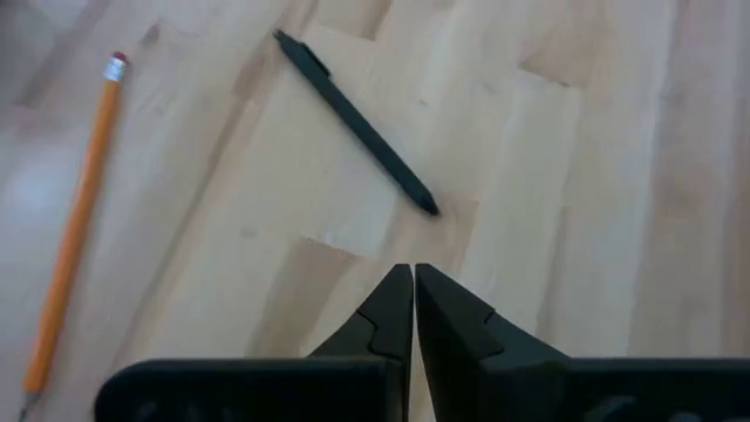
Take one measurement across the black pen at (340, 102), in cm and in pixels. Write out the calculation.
Real size ~ 14.8 cm
Edge pixels: (278, 29), (437, 215)
Apparent size = sqrt((437 - 278)**2 + (215 - 29)**2) = 245 px
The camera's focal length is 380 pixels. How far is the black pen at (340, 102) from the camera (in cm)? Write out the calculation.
Distance = focal length * real size / apparent size = 380 * 14.8 / 245 = 23.0 cm
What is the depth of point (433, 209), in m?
0.205
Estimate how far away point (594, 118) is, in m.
0.234
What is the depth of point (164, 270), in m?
0.187
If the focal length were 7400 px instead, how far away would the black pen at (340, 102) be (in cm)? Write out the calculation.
Distance = focal length * real size / apparent size = 7400 * 14.8 / 245 = 447.0 cm
